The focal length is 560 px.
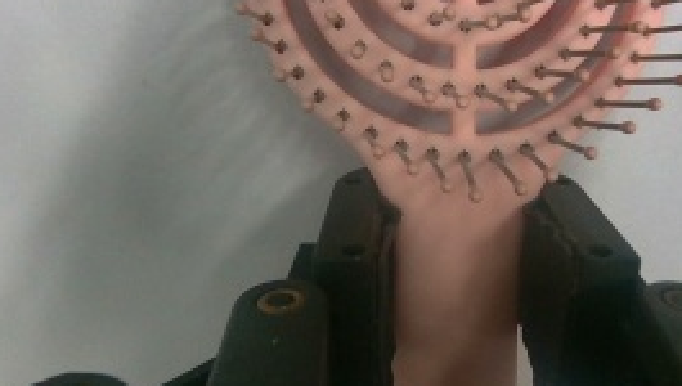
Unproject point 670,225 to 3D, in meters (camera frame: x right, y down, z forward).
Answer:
(0.068, 0.007, 0.108)

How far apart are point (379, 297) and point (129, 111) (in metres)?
0.063

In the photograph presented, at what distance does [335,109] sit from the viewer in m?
0.080

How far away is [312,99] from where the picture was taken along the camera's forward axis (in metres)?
0.080

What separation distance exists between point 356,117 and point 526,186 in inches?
1.08

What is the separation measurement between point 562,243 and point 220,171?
66 millimetres

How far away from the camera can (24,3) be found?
10.6 centimetres

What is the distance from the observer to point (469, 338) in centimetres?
8.6

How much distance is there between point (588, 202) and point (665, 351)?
0.094ft

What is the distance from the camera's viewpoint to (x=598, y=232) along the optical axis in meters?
0.074

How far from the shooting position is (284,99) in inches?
4.21

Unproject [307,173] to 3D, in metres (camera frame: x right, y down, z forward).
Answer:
(-0.006, -0.004, 0.110)

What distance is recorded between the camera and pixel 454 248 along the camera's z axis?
3.30 inches

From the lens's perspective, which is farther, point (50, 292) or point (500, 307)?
point (50, 292)

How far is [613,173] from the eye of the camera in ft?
0.349

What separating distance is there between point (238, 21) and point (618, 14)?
6.5cm

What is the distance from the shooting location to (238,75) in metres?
0.106

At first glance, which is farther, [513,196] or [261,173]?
[261,173]

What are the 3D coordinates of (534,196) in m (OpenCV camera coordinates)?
(0.030, 0.001, 0.083)

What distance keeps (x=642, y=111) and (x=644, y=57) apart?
3.2cm

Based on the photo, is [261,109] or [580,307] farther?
[261,109]
